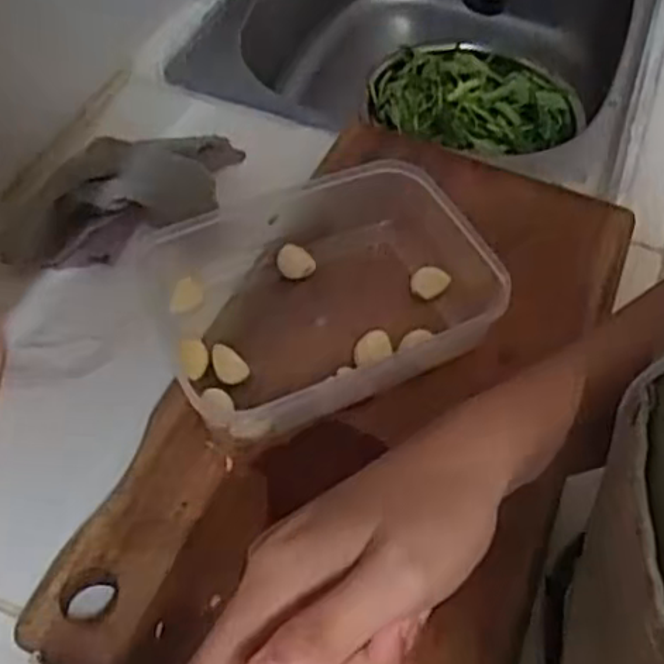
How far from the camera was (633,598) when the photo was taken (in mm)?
249

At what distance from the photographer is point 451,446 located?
0.978 ft

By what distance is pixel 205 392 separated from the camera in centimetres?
47.5

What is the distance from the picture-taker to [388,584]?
0.820 feet

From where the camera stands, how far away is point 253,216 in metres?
0.526

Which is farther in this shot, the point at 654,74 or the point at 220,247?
the point at 654,74

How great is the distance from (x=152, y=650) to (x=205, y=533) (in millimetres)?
61

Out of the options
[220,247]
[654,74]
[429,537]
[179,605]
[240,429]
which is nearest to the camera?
[429,537]

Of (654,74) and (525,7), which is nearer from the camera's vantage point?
(654,74)

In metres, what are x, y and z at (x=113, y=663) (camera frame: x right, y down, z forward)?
(-0.100, 0.153, 0.402)

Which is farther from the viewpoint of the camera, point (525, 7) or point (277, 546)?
point (525, 7)

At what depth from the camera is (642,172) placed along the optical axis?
665 millimetres

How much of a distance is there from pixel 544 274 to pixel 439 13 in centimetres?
60.4

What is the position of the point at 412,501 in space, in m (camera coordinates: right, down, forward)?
(0.027, 0.056, 0.280)

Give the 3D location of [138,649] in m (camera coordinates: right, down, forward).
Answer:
(-0.088, 0.147, 0.402)

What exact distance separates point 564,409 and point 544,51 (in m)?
0.855

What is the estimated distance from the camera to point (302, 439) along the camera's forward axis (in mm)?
469

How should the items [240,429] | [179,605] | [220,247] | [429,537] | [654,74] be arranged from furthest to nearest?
[654,74] → [220,247] → [240,429] → [179,605] → [429,537]

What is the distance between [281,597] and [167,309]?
11.08 inches

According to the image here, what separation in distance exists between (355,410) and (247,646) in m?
0.223

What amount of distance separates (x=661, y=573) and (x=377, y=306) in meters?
0.322

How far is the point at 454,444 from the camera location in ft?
0.980

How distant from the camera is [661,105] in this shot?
2.368ft
